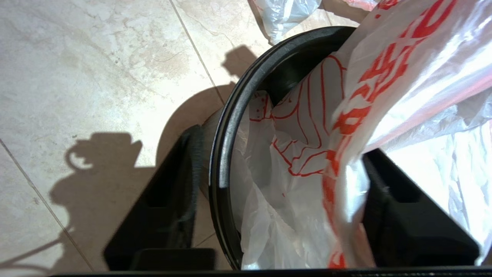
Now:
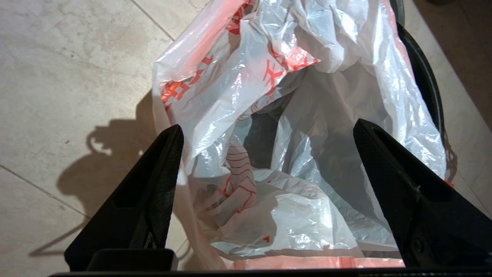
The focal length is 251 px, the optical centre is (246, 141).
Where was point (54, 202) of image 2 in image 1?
[30, 193]
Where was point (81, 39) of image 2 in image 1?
[130, 50]
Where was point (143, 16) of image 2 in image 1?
[193, 51]
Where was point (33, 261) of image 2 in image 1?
out of view
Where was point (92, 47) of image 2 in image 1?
[137, 61]
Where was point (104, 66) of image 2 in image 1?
[141, 80]
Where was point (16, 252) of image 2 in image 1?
out of view
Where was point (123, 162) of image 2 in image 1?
[119, 175]
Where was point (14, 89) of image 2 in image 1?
[50, 73]
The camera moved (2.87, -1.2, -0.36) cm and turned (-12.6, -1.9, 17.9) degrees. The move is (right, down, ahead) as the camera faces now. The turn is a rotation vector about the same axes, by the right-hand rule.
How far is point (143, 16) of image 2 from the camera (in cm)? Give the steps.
Same point in image 1: (193, 51)
Lens distortion: small
With the camera's turn undone = (193, 51) rotated by (12.6, 1.9, -17.9) degrees = (160, 7)
Disparity in x = 160 - 143 = 17 px
Pixels from centre = 160 - 246 = -86 px
Depth = (focal length · move right - pixels from centre · move ahead) / disparity = (251 · 2.87 - (-86) · (-0.36)) / 17 = (720.37 - 30.96) / 17 = 689.41 / 17 = 40.6 cm
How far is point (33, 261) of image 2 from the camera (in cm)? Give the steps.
Same point in image 1: out of view, so can't triangulate
Depth ≈ 37.4 cm
